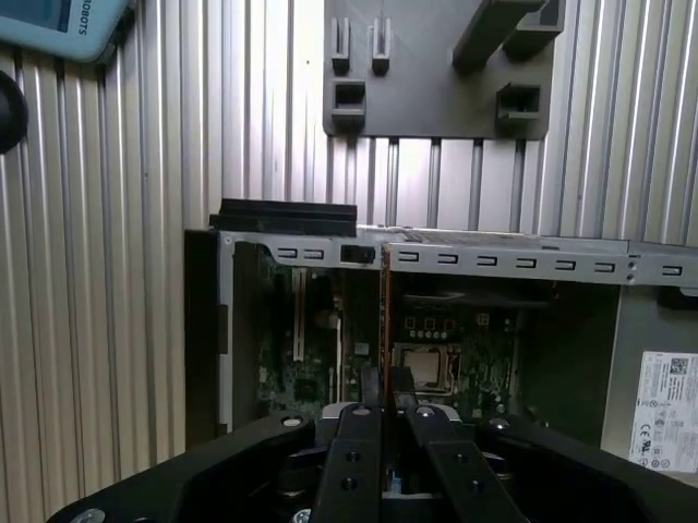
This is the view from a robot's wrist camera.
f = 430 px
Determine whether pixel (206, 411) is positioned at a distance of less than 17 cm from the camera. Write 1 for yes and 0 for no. 0
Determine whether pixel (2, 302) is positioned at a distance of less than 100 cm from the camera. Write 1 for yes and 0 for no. 1
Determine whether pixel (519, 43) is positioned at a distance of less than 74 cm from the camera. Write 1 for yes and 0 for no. 1
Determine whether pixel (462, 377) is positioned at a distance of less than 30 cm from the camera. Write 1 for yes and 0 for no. 0
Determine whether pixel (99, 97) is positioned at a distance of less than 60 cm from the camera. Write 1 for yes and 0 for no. 1
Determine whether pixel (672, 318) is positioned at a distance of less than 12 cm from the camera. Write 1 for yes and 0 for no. 0
